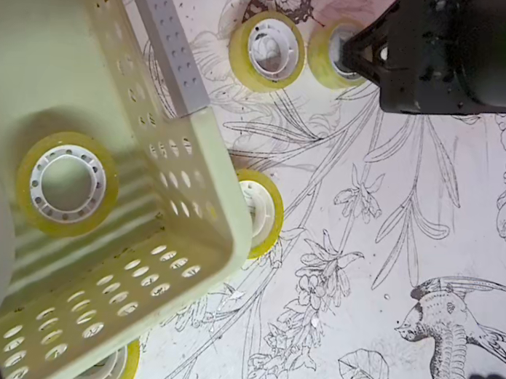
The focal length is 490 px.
Operator: Determine whether the small yellow roll near (265, 46) is narrower than 0.09 meters.
Robot: Yep
